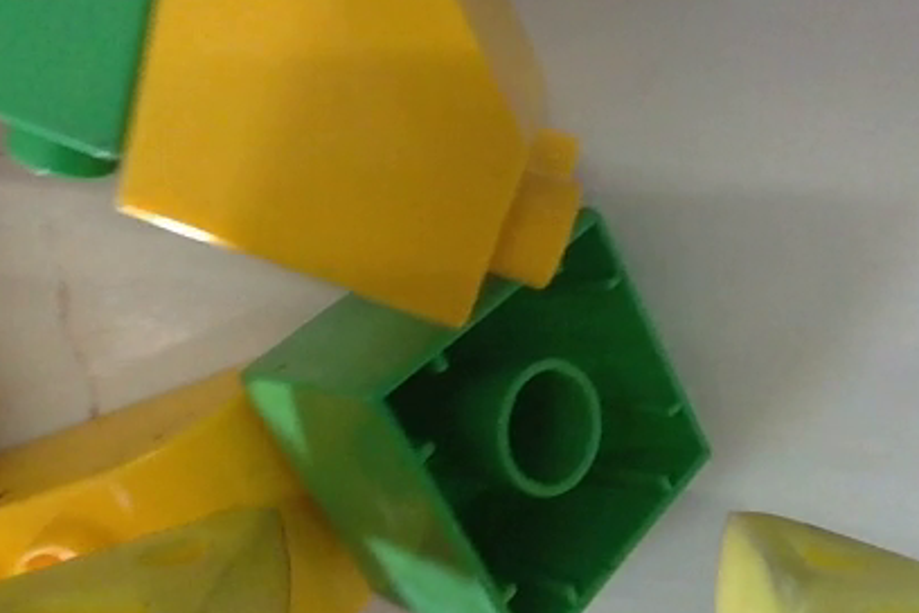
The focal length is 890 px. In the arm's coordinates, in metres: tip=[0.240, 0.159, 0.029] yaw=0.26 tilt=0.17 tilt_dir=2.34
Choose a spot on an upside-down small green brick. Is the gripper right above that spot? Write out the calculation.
Upside-down small green brick: pixel (510, 463)
Going straight down, the gripper lands at: (506, 553)
Gap right in the picture ≈ 0.001 m
Gap up in the picture ≈ 0.015 m
Picture right, in the arm's axes = (cos(yaw), sin(yaw)) = (cos(0.26), sin(0.26)) = (0.966, 0.257)
Picture up, in the arm's axes = (-sin(yaw), cos(yaw)) = (-0.257, 0.966)
Move = gap right × picture right + gap up × picture up = 0.001 × (0.966, 0.257) + 0.015 × (-0.257, 0.966) = (-0.003, 0.015) m
New position = tip + move = (0.240, 0.159) + (-0.003, 0.015) = (0.237, 0.174) m
Length of the move = √((-0.003)² + 0.015²) = 0.015 m
Lined up (within 0.02 m)? 0.015 < 0.02, so yes
